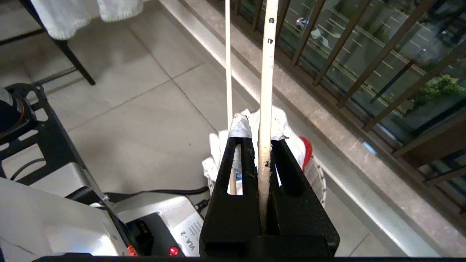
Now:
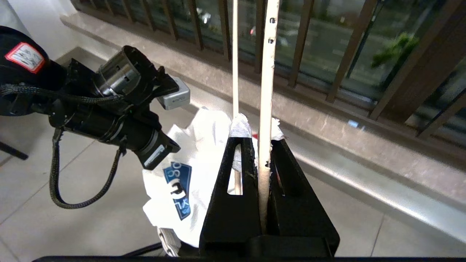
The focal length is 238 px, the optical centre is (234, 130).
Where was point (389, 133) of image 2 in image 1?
[402, 171]
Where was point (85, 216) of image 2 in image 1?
[133, 149]
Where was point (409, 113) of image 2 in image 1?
[424, 162]
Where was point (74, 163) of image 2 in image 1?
[131, 102]
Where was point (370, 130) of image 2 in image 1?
[387, 164]
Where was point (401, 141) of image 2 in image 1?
[409, 181]
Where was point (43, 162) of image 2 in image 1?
[106, 93]
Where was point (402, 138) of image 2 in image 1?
[410, 179]
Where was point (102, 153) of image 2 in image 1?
[157, 102]
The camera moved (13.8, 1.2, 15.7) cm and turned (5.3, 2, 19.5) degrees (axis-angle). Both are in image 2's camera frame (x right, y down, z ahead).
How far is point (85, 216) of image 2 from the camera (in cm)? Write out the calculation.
Same point in image 1: (133, 149)
Lens distortion: small
With the camera's turn undone = (133, 149) rotated by (-5.3, -2, -19.5) degrees = (138, 207)
Disparity in x = 138 - 85 = 53 px
Pixels from centre = 138 - 234 = -96 px
Depth = (focal length * move right - pixels from centre * move ahead) / disparity = (238 * 13.8 - (-96) * 15.7) / 53 = (3284.4 - (-1507.2)) / 53 = 4791.6 / 53 = 90.4 cm
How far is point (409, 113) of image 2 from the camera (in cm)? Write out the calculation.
Same point in image 1: (424, 162)
Lens distortion: small
With the camera's turn undone = (424, 162) rotated by (-5.3, -2, -19.5) degrees = (415, 120)
Disparity in y = 120 - 113 = 7 px, too small to triangulate
Depth ≈ 63.4 cm
